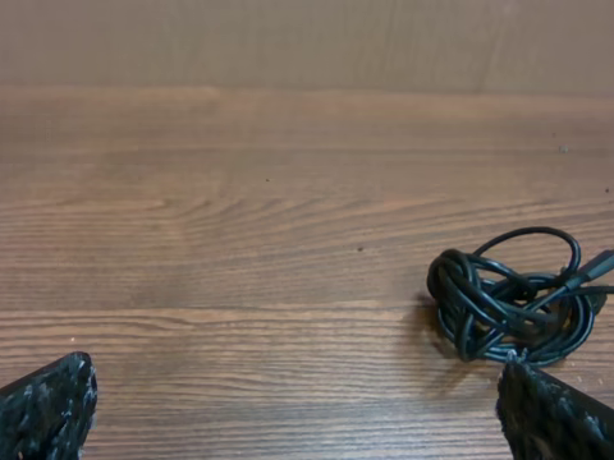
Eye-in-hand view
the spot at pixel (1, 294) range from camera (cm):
28.1
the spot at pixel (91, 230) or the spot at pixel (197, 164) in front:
spot at pixel (91, 230)
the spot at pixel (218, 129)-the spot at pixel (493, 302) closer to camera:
spot at pixel (493, 302)
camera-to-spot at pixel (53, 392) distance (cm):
7.8
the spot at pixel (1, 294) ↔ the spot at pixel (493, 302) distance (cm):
31.1
